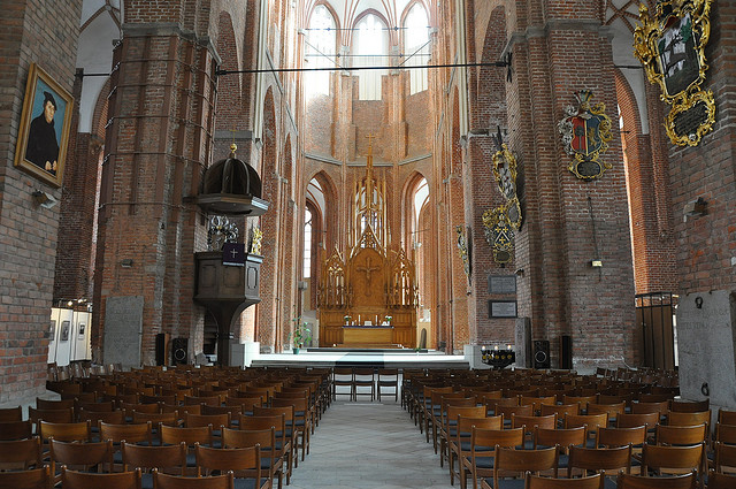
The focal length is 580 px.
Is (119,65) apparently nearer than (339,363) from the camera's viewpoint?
Yes

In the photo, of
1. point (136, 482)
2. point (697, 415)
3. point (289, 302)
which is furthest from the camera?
point (289, 302)

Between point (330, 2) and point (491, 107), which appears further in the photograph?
point (330, 2)

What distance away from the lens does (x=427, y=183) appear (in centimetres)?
3744

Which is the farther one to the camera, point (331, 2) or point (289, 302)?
point (331, 2)

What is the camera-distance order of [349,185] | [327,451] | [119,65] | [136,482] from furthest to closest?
[349,185] > [119,65] > [327,451] > [136,482]

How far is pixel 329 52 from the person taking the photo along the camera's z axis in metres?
38.9

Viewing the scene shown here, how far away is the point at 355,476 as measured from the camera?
5.39m

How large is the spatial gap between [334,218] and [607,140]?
26.9 metres

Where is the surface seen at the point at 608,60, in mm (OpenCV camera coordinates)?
(5016, -3831, 12148)

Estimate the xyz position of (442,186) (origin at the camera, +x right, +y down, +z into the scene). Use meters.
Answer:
(3.64, -2.82, 28.61)

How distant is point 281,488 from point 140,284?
872 cm

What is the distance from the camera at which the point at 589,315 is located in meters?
11.1

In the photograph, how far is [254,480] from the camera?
4.06 metres

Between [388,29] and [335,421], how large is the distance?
34.9 m

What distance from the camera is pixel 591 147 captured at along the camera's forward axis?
1138cm

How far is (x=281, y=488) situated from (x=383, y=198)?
27.3 m

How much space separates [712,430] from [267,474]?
4288mm

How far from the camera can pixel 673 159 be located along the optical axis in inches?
269

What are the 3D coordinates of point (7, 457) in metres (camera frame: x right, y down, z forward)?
(-2.24, 1.32, 3.62)

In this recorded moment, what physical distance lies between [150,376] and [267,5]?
52.7ft

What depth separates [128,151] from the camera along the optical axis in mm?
12938

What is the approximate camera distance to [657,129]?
19.8 metres
